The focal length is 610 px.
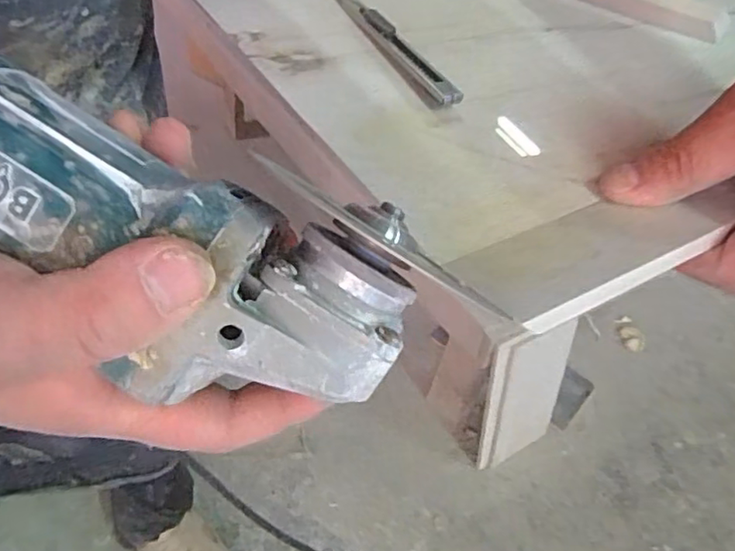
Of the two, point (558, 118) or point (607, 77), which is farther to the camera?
point (607, 77)

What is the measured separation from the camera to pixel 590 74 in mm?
326

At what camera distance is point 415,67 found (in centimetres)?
30.0

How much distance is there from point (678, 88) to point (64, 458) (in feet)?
2.531

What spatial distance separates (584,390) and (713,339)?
346 millimetres

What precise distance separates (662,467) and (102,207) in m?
1.253

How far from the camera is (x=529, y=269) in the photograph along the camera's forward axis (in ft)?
0.705

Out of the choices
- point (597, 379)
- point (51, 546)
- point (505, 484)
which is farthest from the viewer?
point (597, 379)

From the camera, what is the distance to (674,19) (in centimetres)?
38.1

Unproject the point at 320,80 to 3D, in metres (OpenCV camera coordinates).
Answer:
(-0.023, -0.096, 0.294)

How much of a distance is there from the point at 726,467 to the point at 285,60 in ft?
4.112

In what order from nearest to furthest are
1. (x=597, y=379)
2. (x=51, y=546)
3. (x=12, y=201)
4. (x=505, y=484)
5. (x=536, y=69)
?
(x=12, y=201) < (x=536, y=69) < (x=51, y=546) < (x=505, y=484) < (x=597, y=379)

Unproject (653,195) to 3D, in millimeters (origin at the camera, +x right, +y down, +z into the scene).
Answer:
(112, -31, 241)

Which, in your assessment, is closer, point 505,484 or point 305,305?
point 305,305

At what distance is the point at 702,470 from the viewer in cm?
119.7

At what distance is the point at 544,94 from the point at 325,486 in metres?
0.912

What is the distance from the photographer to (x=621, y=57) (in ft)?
1.114

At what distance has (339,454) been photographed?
112.3 centimetres

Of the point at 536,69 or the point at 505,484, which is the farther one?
the point at 505,484

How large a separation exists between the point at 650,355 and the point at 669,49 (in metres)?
1.140

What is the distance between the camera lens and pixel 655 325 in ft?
4.561

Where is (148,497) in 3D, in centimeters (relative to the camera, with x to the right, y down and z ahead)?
(-32.3, 32.8, 89.3)

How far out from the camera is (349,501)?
1059 mm
